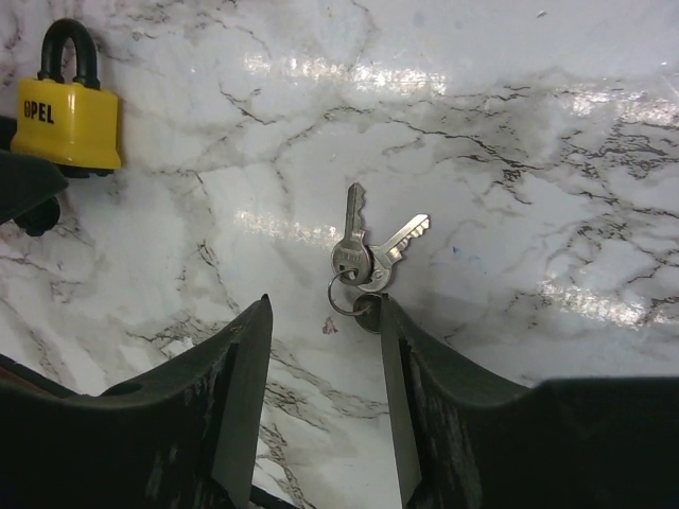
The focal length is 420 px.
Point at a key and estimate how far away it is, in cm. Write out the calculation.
Location: (350, 253)
Edges: (352, 185), (352, 285)
Apparent size = 285 - 185 = 100 px
Real size ≈ 4.1 cm
Depth = focal length · real size / apparent size = 420 · 4.1 / 100 = 17.2 cm
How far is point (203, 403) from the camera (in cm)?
7.6
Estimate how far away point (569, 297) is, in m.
0.144
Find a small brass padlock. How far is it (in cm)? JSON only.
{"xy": [67, 121], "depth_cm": 17.5}
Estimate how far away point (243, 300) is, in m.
0.197
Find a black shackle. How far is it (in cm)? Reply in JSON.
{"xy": [65, 29], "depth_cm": 18.0}
